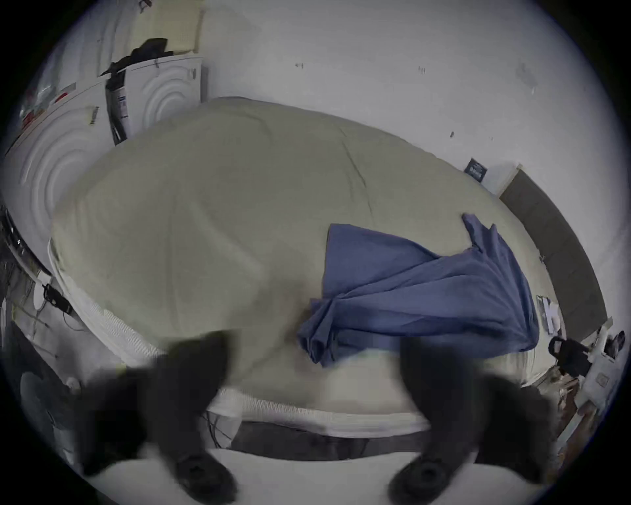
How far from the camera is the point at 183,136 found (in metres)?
0.336

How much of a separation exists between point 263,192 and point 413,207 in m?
0.280

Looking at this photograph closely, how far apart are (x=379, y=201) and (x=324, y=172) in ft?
0.374

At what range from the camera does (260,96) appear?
0.821 meters

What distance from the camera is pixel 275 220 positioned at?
8.99 inches

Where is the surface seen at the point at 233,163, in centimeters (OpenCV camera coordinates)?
(-14.8, -16.2, 29.0)

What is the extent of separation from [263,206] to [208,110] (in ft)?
2.116

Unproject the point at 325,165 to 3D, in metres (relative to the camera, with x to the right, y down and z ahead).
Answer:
(0.019, -0.174, 0.342)

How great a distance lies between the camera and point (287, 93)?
80.1cm

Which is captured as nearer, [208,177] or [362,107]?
[208,177]

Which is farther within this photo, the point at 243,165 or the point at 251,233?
the point at 243,165

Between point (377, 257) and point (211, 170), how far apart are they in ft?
0.985

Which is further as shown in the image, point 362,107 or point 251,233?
point 362,107

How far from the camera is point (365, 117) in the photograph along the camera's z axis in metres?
0.850

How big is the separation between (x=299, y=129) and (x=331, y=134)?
0.097 meters

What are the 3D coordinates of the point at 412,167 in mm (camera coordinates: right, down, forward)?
(310, -276, 505)

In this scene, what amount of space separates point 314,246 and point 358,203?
0.122m

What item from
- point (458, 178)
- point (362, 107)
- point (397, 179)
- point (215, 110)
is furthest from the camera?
point (362, 107)

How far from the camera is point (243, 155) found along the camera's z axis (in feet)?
1.019

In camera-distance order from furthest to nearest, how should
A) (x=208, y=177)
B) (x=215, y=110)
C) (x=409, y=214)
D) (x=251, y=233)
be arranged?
(x=215, y=110) → (x=409, y=214) → (x=208, y=177) → (x=251, y=233)

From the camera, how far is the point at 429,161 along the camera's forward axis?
667mm

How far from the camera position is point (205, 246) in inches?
7.28

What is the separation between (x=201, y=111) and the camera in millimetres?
486
